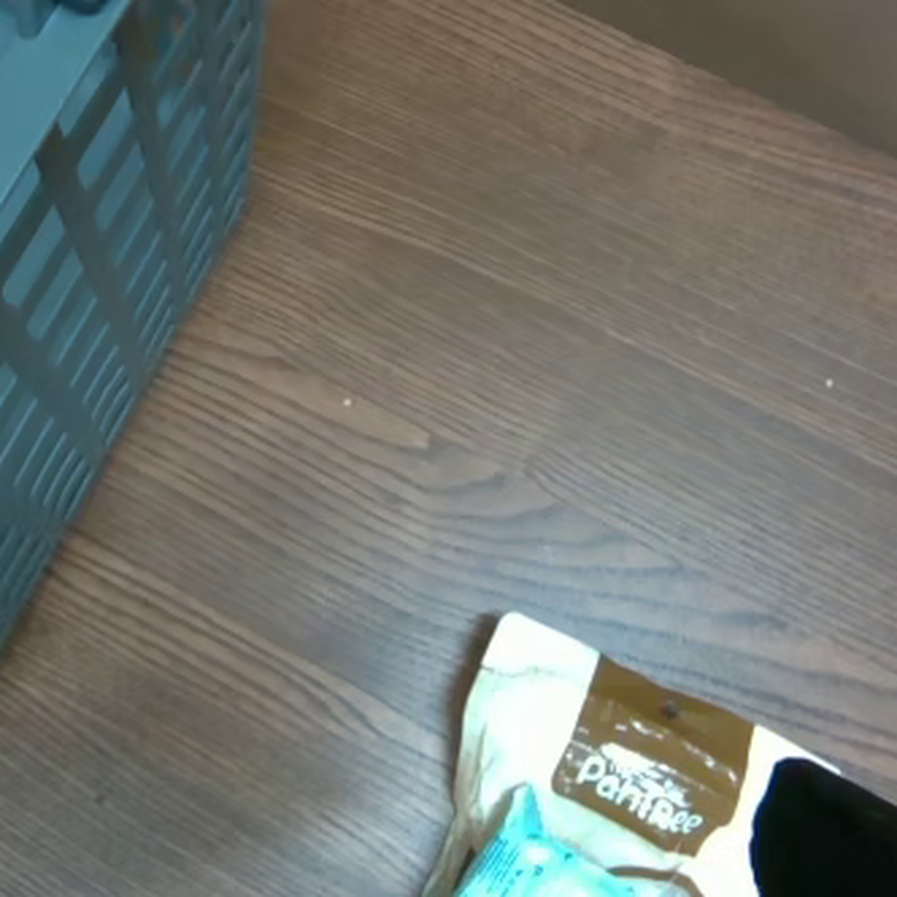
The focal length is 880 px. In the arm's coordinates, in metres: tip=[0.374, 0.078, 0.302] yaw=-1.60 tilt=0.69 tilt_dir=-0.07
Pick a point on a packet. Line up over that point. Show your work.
Packet: pixel (611, 779)
Spot straight below the gripper: (293, 720)
Offset right in the picture ≈ 0.129 m
Offset up in the picture ≈ -0.021 m
Picture right, in the arm's axes = (cos(yaw), sin(yaw)) = (cos(-1.60), sin(-1.60)) = (-0.029, -1.000)
Picture up, in the arm's axes = (-sin(yaw), cos(yaw)) = (1.000, -0.029)
Move = offset right · picture right + offset up · picture up = 0.129 · (-0.029, -1.000) + (-0.021) · (1.000, -0.029) = (-0.025, -0.128) m
Goal = tip + move = (0.374, 0.078) + (-0.025, -0.128) = (0.349, -0.050) m
Length of the move = √((-0.025)² + (-0.128)²) = 0.130 m
Lined up to begin with (within 0.02 m)? 0.130 ≥ 0.02, so no
